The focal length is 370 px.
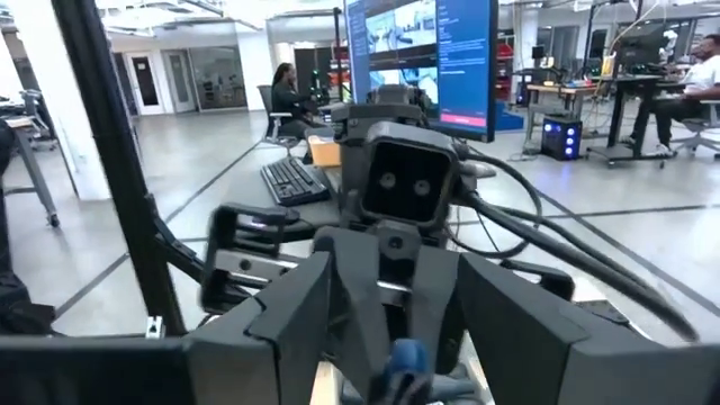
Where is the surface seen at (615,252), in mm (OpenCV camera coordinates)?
(1755, 332, 2492)

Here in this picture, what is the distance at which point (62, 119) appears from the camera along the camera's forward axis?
11.698 feet

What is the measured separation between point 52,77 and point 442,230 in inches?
179.30

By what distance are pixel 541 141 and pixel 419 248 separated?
5.397 m

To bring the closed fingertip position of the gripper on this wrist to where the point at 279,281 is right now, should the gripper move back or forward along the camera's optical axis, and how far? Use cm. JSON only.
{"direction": "back", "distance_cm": 2.7}

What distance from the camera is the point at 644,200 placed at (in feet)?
10.585

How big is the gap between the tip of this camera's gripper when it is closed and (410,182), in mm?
91

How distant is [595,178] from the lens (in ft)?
12.669

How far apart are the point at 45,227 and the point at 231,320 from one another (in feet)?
14.949

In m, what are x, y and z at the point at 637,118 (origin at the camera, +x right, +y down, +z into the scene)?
(3.150, -0.978, 4.120)

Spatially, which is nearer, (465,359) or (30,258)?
(465,359)

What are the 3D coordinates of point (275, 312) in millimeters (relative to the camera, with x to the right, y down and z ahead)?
(-16, 20, 68)

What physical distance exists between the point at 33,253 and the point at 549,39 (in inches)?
256.84

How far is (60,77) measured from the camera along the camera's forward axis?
11.298 feet

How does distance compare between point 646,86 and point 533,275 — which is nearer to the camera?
point 533,275

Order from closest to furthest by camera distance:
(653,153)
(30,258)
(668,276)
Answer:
1. (668,276)
2. (30,258)
3. (653,153)

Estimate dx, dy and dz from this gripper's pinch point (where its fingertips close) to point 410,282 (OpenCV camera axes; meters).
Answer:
(0.014, 0.021, 0.073)

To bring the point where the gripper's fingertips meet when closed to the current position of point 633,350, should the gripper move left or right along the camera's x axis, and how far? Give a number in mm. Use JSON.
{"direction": "right", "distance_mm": 30}

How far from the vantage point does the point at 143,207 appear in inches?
19.22

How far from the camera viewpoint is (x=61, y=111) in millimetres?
3542

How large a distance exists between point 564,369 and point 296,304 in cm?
4.8

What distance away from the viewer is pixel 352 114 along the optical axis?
10.04 inches

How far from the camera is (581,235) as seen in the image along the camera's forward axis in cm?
274.2

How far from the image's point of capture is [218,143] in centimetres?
538.5

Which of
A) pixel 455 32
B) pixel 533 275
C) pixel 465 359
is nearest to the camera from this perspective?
pixel 533 275

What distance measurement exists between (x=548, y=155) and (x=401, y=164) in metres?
5.231

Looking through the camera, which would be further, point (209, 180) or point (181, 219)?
point (209, 180)
